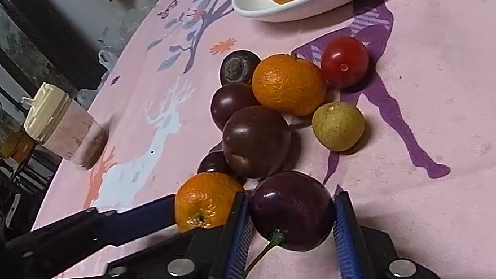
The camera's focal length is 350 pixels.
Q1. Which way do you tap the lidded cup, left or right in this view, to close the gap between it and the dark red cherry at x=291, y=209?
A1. right

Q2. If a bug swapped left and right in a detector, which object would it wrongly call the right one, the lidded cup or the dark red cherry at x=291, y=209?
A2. the lidded cup

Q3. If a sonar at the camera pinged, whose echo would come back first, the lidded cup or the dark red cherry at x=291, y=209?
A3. the dark red cherry

